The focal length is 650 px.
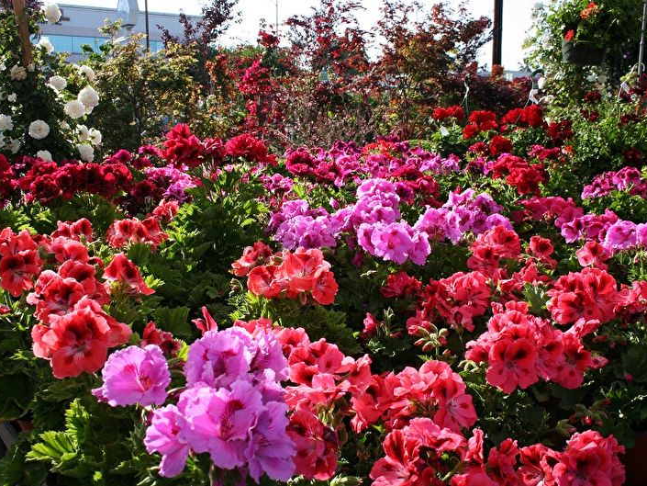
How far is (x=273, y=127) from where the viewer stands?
9614 millimetres

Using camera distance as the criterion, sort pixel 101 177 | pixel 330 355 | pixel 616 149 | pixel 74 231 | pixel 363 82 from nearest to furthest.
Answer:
pixel 330 355 → pixel 74 231 → pixel 101 177 → pixel 616 149 → pixel 363 82

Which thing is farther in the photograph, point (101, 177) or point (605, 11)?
point (605, 11)

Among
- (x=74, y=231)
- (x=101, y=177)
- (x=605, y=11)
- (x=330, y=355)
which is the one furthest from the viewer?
(x=605, y=11)

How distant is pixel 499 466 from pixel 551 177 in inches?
161

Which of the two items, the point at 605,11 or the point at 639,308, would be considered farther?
the point at 605,11

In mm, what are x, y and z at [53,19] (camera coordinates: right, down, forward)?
(-2789, -2306, 6761)

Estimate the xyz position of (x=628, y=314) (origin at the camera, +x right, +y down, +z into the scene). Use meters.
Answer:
(1.02, 0.24, 2.13)

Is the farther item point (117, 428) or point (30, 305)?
point (30, 305)

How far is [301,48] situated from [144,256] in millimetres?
9076

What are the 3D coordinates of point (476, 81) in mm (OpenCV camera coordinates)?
(2977, -3138, 12502)

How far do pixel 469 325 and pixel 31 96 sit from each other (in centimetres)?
547

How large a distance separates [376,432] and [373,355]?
1.90ft

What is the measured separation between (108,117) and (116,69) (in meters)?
0.66

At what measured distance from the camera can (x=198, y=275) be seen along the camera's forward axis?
9.02ft

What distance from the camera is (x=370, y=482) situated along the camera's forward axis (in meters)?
1.56

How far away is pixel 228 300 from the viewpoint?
7.46ft

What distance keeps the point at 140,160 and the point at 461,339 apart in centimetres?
347

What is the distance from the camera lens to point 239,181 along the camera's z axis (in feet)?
10.8

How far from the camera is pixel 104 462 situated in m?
1.36

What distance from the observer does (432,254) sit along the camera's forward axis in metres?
2.93

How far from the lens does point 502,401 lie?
185 cm

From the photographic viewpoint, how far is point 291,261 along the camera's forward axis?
190 centimetres
